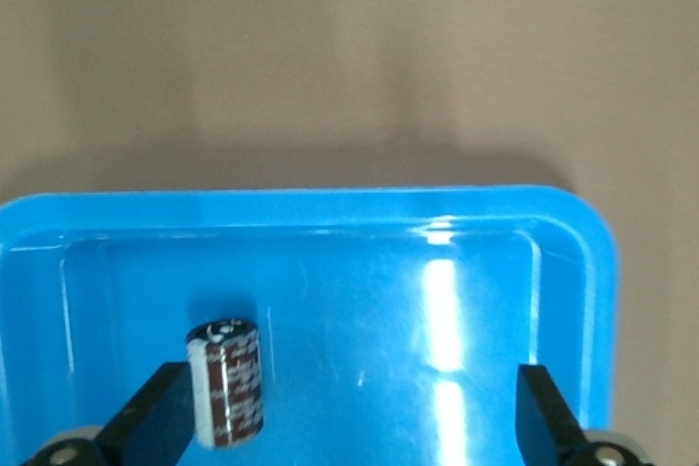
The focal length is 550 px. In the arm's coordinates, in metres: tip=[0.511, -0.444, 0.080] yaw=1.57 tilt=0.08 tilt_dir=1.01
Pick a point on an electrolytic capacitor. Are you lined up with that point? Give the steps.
Electrolytic capacitor: pixel (222, 347)
Spot straight below the gripper: (354, 299)
Error right in the image: about -0.053 m
Error up in the image: about -0.008 m
Image right, in the arm's axes = (cos(yaw), sin(yaw)) = (cos(1.57), sin(1.57)) = (0.001, 1.000)
Image up, in the arm's axes = (-sin(yaw), cos(yaw)) = (-1.000, 0.001)
Move = error right * image right + error up * image up = -0.053 * (0.001, 1.000) + (-0.008) * (-1.000, 0.001) = (0.008, -0.053) m
Goal = tip + move = (0.511, -0.444) + (0.008, -0.053) = (0.519, -0.497) m
Distance to move = sqrt(0.008^2 + (-0.053)^2) = 0.054 m
Lined up (within 0.02 m)? 0.054 >= 0.02, so no
